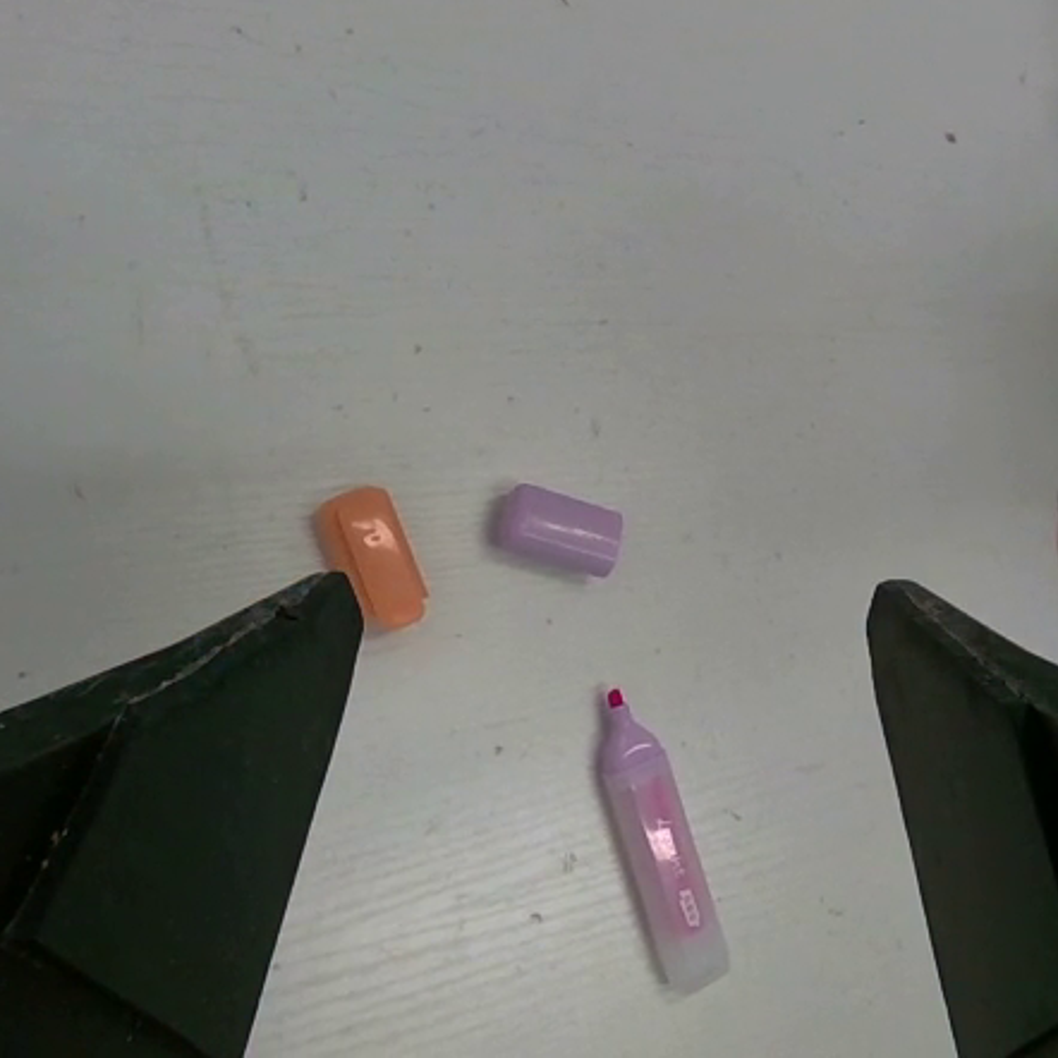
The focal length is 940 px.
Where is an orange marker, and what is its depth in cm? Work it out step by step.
Position in the image: (360, 532)
Opposite edges: (346, 495), (397, 629)
Size in pixels = sqrt((397 - 346)**2 + (629 - 495)**2) = 143 px
True size ~ 4.4 cm
Depth = focal length * true size / size in pixels = 940 * 4.4 / 143 = 28.9 cm
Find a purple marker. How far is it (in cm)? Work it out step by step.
Position in the image: (637, 769)
Opposite edges: (610, 693), (702, 988)
Size in pixels = sqrt((702 - 610)**2 + (988 - 693)**2) = 309 px
True size ~ 10.5 cm
Depth = focal length * true size / size in pixels = 940 * 10.5 / 309 = 31.9 cm
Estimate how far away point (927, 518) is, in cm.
40.8
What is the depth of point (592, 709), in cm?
32.6
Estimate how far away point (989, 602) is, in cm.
41.6
